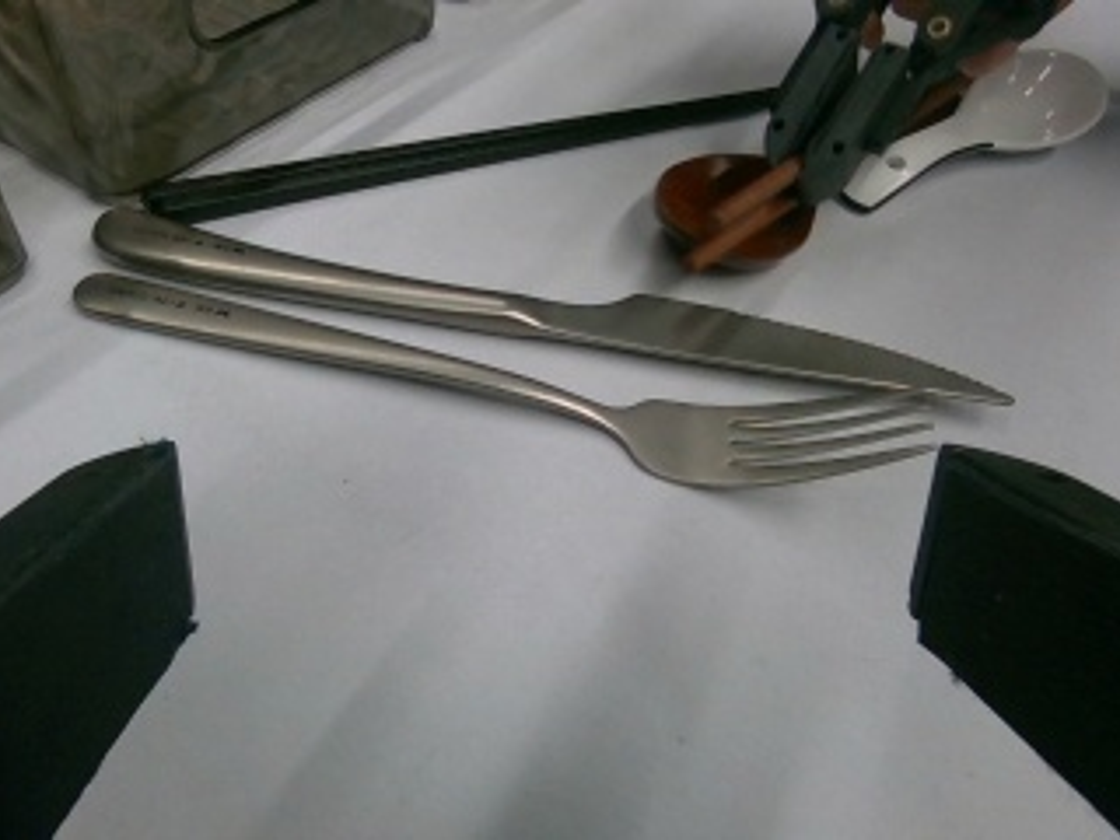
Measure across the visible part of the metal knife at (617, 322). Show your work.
True size ≈ 22.4 cm
Opposite edges: (94, 235), (978, 382)
Size in the image = √((978 − 94)² + (382 − 235)²) = 896 px
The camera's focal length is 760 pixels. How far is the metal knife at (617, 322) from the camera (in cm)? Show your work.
Depth = focal length × true size / size in the image = 760 × 22.4 / 896 = 19.0 cm
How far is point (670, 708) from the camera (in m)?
0.14
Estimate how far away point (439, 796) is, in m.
0.12
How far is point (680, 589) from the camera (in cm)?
15.4
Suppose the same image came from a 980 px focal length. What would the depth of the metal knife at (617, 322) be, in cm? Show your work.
Depth = focal length × true size / size in the image = 980 × 22.4 / 896 = 24.5 cm
